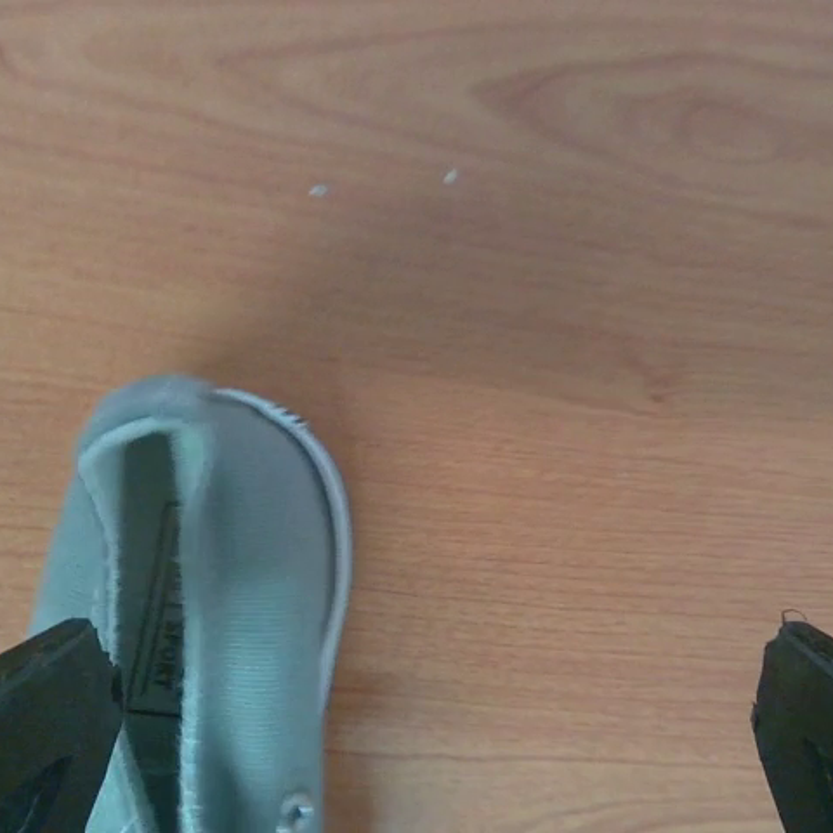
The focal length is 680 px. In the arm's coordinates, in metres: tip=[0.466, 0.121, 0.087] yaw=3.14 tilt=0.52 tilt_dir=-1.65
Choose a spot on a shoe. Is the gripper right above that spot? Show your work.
Shoe: pixel (203, 538)
Spot straight below the gripper: (422, 567)
Gap right in the picture: about -0.044 m
Gap up in the picture: about 0.011 m
Picture right, in the arm's axes = (cos(yaw), sin(yaw)) = (cos(3.14), sin(3.14)) = (-1.000, 0.002)
Picture up, in the arm's axes = (-sin(yaw), cos(yaw)) = (-0.002, -1.000)
Move = gap right * picture right + gap up * picture up = -0.044 * (-1.000, 0.002) + 0.011 * (-0.002, -1.000) = (0.044, -0.011) m
Goal = tip + move = (0.466, 0.121) + (0.044, -0.011) = (0.510, 0.110) m
Distance to move = sqrt(0.044^2 + (-0.011)^2) = 0.045 m
Lined up (within 0.02 m)? 0.045 >= 0.02, so no
